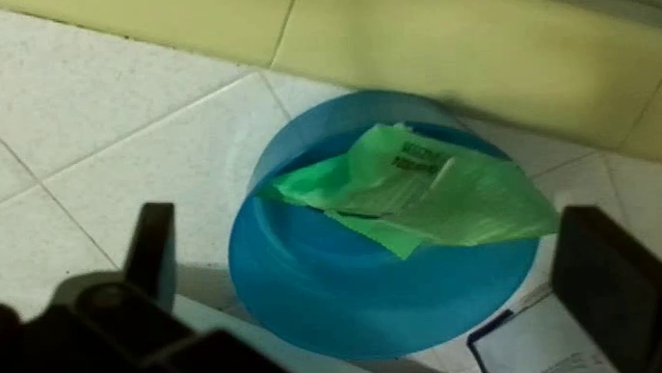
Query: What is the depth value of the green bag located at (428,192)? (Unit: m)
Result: 0.253 m
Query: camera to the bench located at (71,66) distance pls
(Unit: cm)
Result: 26.3 cm
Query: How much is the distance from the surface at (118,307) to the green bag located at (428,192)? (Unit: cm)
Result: 15.9 cm
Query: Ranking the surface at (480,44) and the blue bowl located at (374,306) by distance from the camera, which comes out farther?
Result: The blue bowl located at (374,306)
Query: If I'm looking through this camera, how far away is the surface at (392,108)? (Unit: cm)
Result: 26.4 cm
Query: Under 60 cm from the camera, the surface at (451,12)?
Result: Yes
